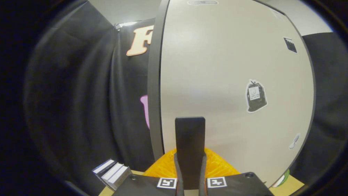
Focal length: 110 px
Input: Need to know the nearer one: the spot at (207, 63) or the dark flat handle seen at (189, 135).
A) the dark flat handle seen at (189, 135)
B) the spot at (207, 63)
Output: A
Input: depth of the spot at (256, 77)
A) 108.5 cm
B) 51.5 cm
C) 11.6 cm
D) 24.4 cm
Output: C
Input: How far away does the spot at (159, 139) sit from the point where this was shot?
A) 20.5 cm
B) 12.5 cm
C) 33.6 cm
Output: B
